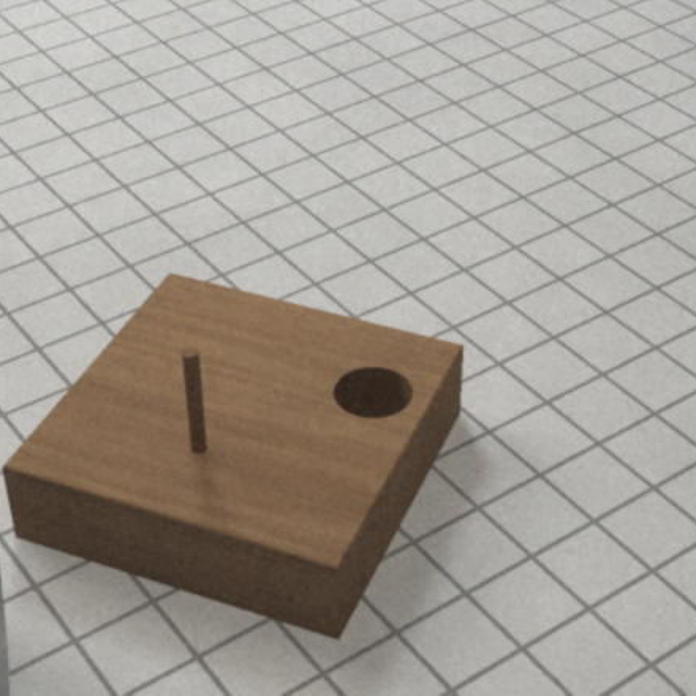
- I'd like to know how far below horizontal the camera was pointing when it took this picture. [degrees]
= 39
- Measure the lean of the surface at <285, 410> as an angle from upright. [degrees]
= 90
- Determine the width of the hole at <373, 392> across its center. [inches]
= 0.9
